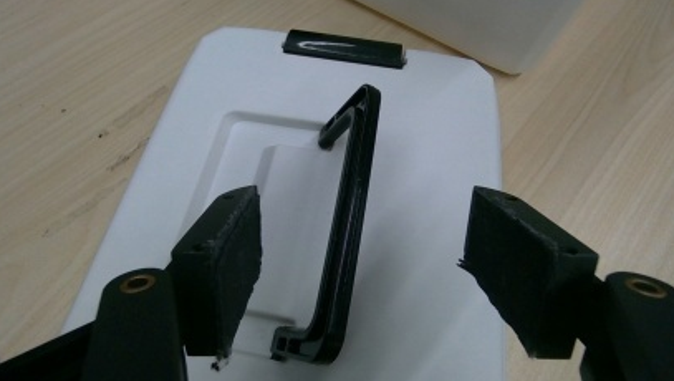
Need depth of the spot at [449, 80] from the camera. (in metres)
0.197 m
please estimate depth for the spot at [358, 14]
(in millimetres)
256 mm
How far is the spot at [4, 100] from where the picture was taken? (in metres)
0.224 m
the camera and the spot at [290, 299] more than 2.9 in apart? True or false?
true
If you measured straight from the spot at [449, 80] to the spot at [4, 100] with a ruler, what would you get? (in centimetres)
27.4 cm
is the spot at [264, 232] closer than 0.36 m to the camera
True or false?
true
